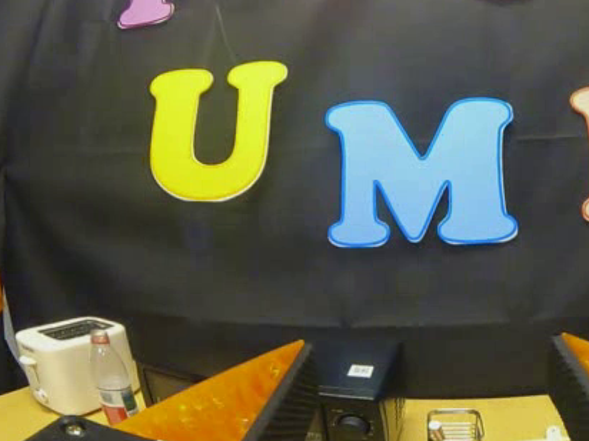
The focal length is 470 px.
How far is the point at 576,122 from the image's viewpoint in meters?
0.717

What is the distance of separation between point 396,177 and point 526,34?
41.9 centimetres

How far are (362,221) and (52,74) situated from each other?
3.017 ft

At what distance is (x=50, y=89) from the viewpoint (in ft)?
3.474

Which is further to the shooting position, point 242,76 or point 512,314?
point 242,76

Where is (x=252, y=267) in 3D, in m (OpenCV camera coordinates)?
(-0.088, 0.109, 0.936)

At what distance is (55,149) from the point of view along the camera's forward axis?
105.8cm

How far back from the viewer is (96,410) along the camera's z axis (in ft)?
2.472

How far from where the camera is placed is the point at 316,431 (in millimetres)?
525

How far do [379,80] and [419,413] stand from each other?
71.9 cm

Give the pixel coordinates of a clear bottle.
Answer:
(115, 390)

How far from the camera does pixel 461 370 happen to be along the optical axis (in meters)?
0.793

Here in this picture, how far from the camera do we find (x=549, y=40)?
2.393 ft

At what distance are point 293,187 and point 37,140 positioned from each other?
2.346 ft

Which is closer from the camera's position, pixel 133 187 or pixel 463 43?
pixel 463 43

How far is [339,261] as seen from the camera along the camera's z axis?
87.4cm

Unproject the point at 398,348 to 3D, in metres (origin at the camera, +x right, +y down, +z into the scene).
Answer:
(0.145, 0.224, 0.663)
